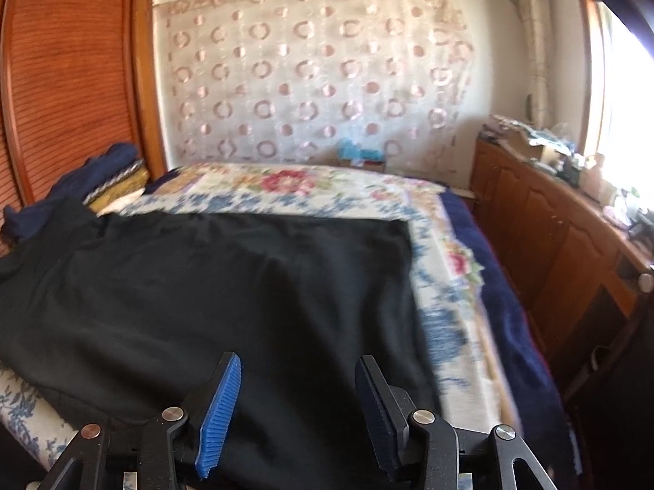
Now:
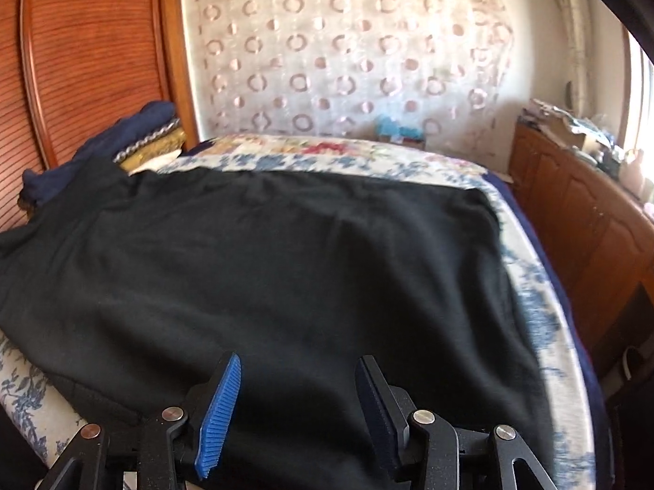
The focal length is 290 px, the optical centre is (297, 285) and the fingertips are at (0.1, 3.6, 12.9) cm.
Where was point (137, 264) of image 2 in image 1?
[106, 299]
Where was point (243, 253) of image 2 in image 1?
[189, 290]
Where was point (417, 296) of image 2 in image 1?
[318, 327]
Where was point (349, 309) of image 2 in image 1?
[266, 335]
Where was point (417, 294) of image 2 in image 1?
[318, 325]
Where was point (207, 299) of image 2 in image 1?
[161, 329]
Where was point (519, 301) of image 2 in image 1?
[426, 321]
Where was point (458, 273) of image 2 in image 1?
[362, 302]
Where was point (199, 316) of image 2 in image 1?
[154, 343]
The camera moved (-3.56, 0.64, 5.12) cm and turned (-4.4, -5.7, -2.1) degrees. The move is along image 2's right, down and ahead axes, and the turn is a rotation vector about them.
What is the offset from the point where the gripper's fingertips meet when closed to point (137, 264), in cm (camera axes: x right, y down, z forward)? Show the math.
Match in image 1: (106, 299)
Lens distortion: too large to triangulate
Estimated depth ≈ 22.3 cm
Right of the camera ≈ -13.8 cm
Down from the camera ≈ -1.8 cm
Offset = (right, down, depth) - fingertips = (-13.8, -1.8, 22.3) - (0.1, 3.6, 12.9) = (-13.9, -5.4, 9.4) cm
Between the fingers? no
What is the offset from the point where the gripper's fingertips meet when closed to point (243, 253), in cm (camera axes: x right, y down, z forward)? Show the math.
Match in image 1: (189, 290)
Lens distortion: too large to triangulate
Estimated depth ≈ 22.6 cm
Right of the camera = (x - centre x) · depth / focal length = (243 - 297) · 22.6 / 290 = -4.2 cm
Down from the camera = (y - centre y) · depth / focal length = (253 - 285) · 22.6 / 290 = -2.5 cm
Offset = (right, down, depth) - fingertips = (-4.2, -2.5, 22.6) - (0.1, 3.6, 12.9) = (-4.3, -6.1, 9.7) cm
Between the fingers? no
